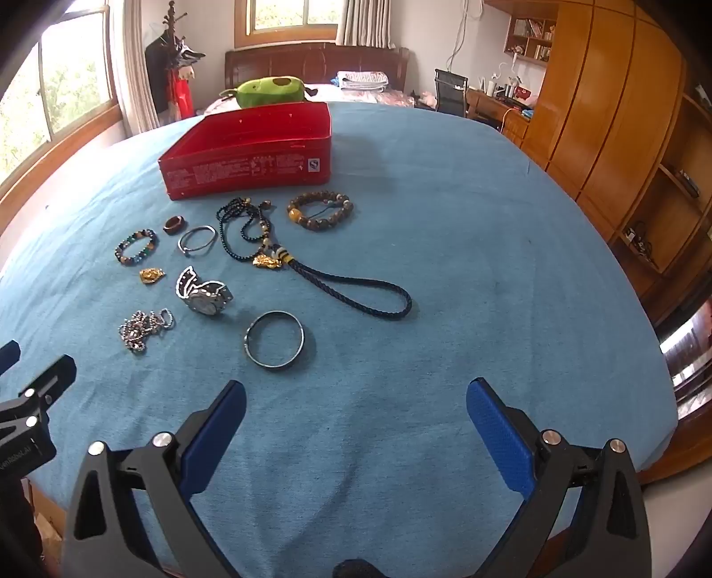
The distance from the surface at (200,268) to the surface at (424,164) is 15.0 inches.
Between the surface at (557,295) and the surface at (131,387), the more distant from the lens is the surface at (557,295).
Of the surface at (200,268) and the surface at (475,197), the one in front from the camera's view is the surface at (200,268).
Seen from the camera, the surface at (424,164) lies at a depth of 16.4 inches.
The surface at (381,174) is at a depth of 15.0 inches.
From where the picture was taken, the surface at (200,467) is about 2.5 inches away.
